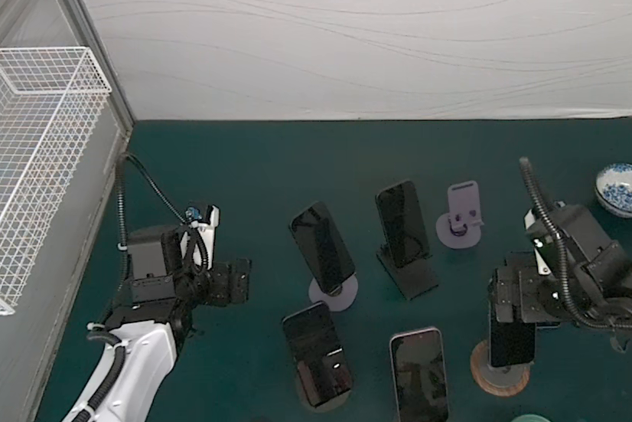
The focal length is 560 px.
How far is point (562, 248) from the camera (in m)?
0.570
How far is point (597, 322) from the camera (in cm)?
56.8
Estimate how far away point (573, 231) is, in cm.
55.8
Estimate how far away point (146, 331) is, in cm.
58.9
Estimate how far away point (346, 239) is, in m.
0.925
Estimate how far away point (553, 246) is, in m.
0.571
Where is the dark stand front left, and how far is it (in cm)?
(328, 404), 80.4 cm
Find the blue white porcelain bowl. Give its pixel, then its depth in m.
(623, 190), 1.110 m
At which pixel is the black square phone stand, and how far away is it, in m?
(413, 273), 0.993 m
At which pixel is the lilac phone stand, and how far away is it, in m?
(460, 227), 1.007 m
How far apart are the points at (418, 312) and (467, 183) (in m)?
0.239
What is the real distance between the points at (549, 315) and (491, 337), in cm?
15.9
